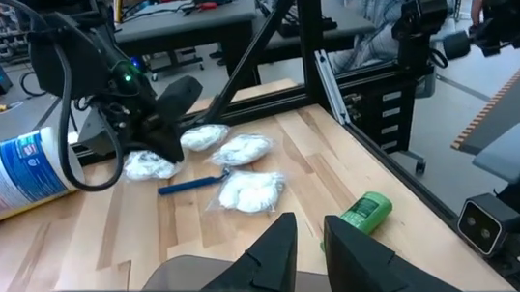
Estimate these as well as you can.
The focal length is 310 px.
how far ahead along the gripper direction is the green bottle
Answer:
About 21.9 cm.
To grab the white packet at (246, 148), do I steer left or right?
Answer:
Left.
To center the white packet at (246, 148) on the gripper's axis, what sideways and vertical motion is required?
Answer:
6.7 cm to the left, 8.2 cm down.
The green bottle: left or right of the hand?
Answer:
Right.
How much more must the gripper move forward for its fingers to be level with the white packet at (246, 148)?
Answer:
About 39.3 cm.
